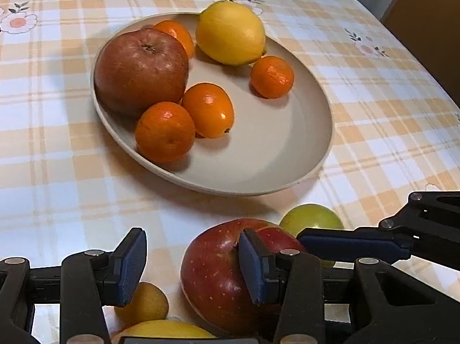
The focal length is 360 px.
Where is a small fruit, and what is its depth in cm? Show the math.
Pixel: (165, 130)
Edges: (137, 146), (191, 119)
Size in the image = √((191 − 137)² + (146 − 119)²) = 60 px
Actual size ≈ 3.9 cm
Distance from the camera = focal length × actual size ÷ size in the image = 360 × 3.9 ÷ 60 = 23.4 cm
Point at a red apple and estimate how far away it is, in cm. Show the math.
Pixel: (141, 69)
Edges: (95, 87), (186, 55)
Size in the image = √((186 − 95)² + (87 − 55)²) = 96 px
Actual size ≈ 6.6 cm
Distance from the camera = focal length × actual size ÷ size in the image = 360 × 6.6 ÷ 96 = 24.8 cm
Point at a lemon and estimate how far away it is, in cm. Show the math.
Pixel: (230, 32)
Edges: (197, 25), (264, 42)
Size in the image = √((264 − 197)² + (42 − 25)²) = 69 px
Actual size ≈ 6.0 cm
Distance from the camera = focal length × actual size ÷ size in the image = 360 × 6.0 ÷ 69 = 31.3 cm
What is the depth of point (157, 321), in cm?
15.2
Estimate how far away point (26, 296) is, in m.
0.08
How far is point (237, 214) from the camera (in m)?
0.24
